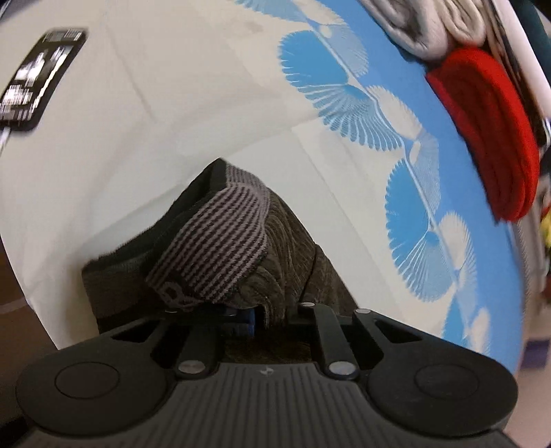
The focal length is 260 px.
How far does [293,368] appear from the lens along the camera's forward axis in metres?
0.062

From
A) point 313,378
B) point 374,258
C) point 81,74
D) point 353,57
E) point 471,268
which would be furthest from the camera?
point 471,268

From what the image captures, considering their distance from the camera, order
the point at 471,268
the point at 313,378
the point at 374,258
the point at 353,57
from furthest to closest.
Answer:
the point at 471,268 → the point at 353,57 → the point at 374,258 → the point at 313,378

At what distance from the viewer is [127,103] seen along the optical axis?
0.218 metres

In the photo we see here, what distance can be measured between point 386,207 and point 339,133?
129 millimetres

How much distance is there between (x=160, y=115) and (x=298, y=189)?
0.571 ft

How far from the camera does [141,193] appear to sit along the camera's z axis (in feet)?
0.710

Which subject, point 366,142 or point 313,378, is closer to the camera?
point 313,378

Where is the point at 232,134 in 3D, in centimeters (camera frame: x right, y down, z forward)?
(-3.9, -10.5, 26.4)

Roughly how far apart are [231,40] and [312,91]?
13.9 cm

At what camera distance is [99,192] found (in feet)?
0.650

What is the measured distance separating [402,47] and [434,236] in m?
0.557

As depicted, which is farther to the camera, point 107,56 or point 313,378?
point 107,56

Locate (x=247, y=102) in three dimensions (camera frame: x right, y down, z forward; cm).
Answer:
(-2.5, -15.3, 27.8)

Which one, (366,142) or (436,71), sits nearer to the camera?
(366,142)

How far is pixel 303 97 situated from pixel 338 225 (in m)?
0.181

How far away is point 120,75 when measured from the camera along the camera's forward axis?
0.704ft

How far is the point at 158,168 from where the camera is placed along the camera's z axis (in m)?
0.226

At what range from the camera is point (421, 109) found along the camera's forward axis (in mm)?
486

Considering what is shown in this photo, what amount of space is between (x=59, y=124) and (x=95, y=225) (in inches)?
4.78

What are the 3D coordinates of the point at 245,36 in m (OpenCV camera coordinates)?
(-0.034, -0.284, 0.295)

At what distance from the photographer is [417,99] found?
0.490m

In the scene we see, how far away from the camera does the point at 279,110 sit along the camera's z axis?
297 millimetres
